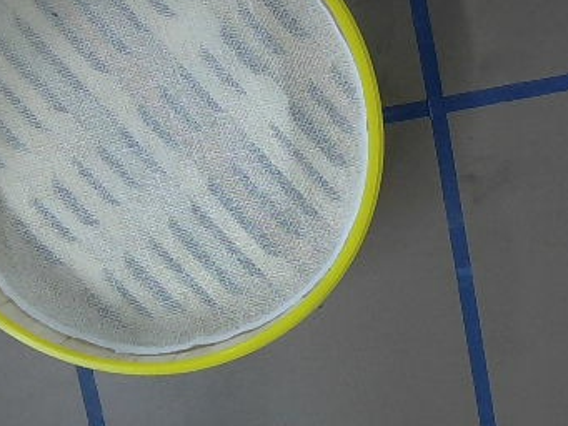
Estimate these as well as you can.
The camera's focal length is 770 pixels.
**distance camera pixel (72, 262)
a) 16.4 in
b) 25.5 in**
a

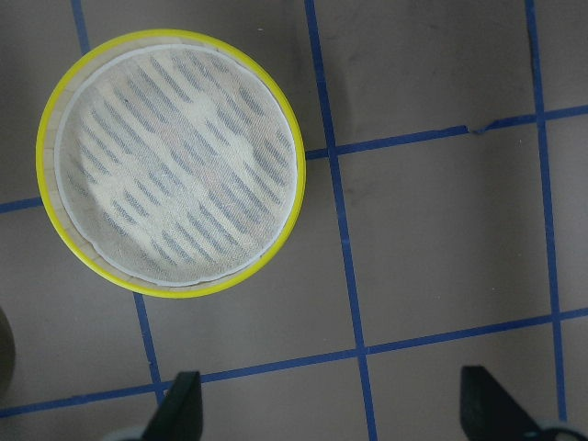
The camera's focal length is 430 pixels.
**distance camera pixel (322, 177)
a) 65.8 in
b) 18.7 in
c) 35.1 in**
b

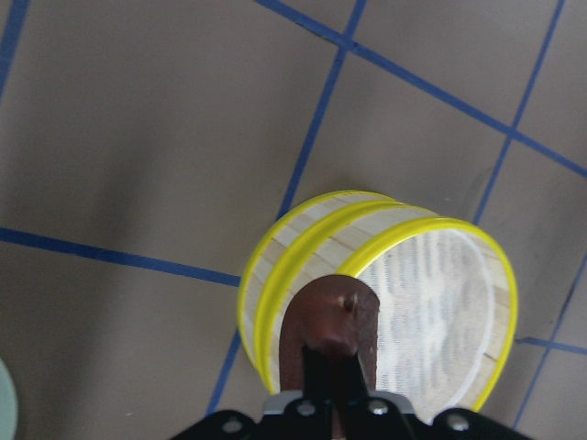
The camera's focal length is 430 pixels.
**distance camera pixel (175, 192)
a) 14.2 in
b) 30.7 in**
a

